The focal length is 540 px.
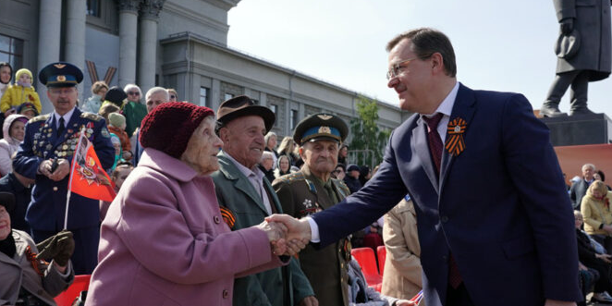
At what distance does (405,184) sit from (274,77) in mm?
40833

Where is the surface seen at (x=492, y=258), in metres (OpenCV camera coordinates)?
(0.84, 0.48, 2.45)

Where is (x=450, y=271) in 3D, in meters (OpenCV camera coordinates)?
(0.71, 0.58, 2.66)

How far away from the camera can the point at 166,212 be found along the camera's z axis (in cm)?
224

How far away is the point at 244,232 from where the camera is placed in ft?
8.00

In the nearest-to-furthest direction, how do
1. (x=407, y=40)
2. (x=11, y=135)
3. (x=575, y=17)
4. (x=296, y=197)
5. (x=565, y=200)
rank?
(x=565, y=200)
(x=407, y=40)
(x=296, y=197)
(x=11, y=135)
(x=575, y=17)

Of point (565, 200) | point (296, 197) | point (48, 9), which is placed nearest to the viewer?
point (565, 200)

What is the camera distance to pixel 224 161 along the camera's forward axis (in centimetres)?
343

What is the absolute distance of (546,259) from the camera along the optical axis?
2.35m

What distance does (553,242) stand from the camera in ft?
7.65

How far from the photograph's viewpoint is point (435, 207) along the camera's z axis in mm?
2694

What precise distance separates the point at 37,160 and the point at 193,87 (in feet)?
104

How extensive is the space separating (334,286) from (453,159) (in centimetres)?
171

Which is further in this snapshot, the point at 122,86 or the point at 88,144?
the point at 122,86

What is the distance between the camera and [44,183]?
4769 mm

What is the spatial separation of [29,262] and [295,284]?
2.16 meters

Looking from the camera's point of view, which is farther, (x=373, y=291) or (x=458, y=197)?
(x=373, y=291)

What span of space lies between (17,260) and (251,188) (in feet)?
6.72

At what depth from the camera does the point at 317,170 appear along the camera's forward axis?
14.4ft

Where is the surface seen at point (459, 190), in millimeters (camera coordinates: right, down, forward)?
(715, 177, 2532)

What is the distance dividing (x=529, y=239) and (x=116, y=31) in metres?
33.7

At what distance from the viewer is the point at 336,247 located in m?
4.02

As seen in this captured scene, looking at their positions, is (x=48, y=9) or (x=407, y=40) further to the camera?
(x=48, y=9)
